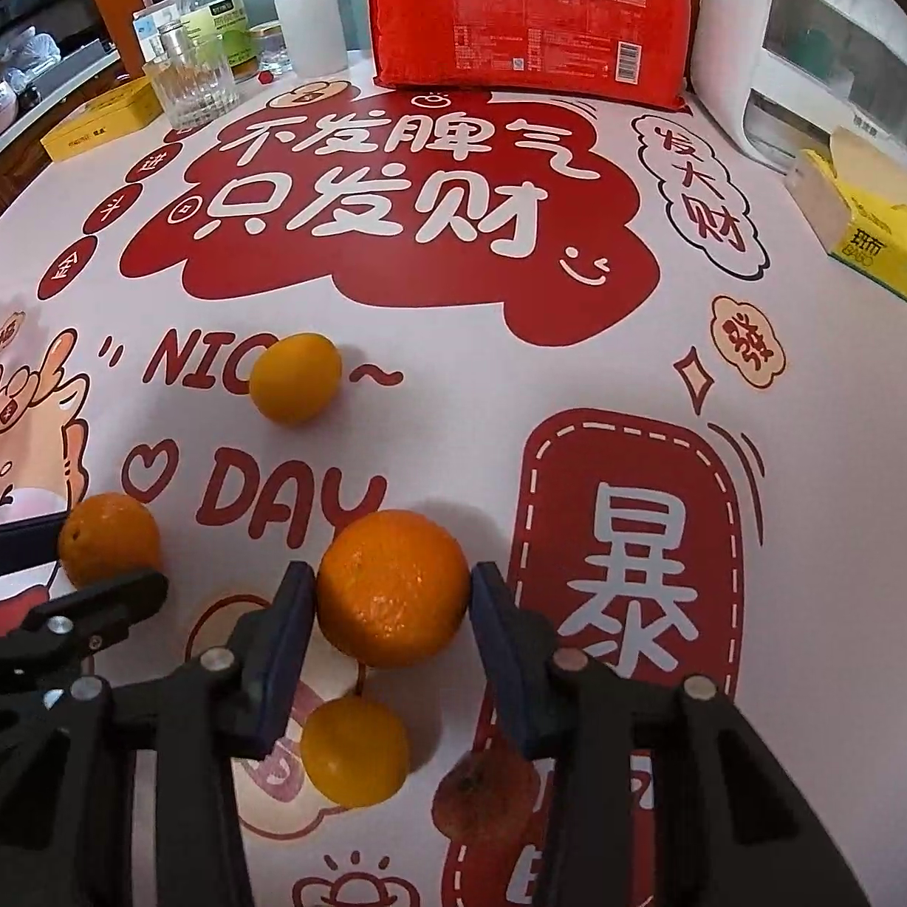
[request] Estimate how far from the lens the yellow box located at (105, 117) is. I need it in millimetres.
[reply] Its depth is about 332 millimetres.
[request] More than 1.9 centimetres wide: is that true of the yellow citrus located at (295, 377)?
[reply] Yes
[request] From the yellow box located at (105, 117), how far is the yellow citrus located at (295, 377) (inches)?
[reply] Estimated: 19.9 inches.
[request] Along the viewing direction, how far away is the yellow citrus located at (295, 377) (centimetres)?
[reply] Looks like 15.2 centimetres.
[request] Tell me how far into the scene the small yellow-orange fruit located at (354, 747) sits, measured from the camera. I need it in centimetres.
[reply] It's about 10.2 centimetres away.
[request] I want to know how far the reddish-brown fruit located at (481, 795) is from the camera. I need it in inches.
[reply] The camera is 3.7 inches from the reddish-brown fruit located at (481, 795).
